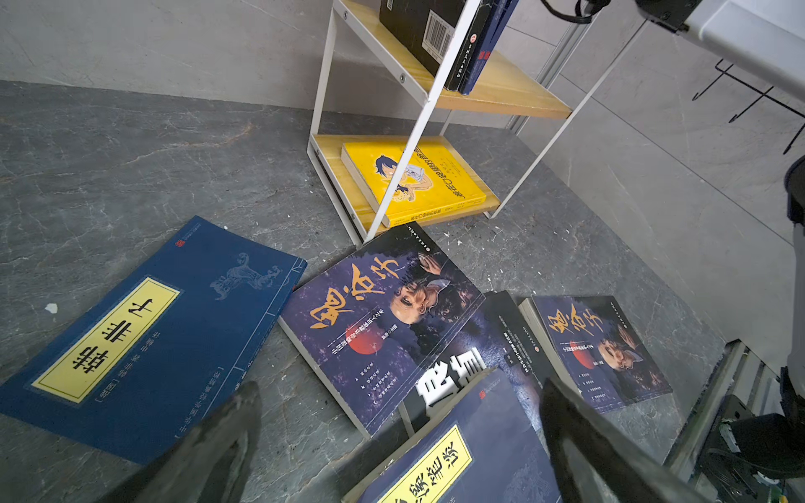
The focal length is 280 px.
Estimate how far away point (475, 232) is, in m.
0.50
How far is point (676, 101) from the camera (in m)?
0.63
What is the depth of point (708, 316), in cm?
64.2
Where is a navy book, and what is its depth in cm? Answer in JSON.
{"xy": [155, 357], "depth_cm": 22.5}
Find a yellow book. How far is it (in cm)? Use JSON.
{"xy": [437, 189], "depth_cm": 44.4}
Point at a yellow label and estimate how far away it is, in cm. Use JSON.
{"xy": [71, 378], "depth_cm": 20.1}
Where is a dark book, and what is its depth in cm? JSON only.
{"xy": [373, 318], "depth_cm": 29.7}
